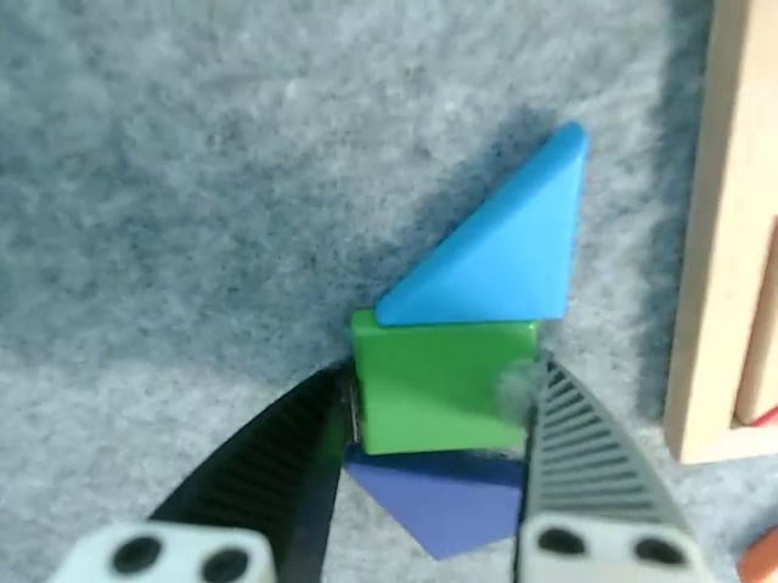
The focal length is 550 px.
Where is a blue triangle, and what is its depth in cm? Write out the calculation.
Position in the image: (501, 270)
Opposite edges: (470, 215), (563, 313)
Apparent size = sqrt((563 - 470)**2 + (313 - 215)**2) = 135 px
Real size ~ 2.5 cm
Depth = focal length * real size / apparent size = 550 * 2.5 / 135 = 10.2 cm
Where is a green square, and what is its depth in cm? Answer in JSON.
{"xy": [430, 377], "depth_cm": 10.8}
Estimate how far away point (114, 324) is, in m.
0.11
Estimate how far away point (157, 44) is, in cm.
8.1
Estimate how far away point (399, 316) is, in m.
0.10
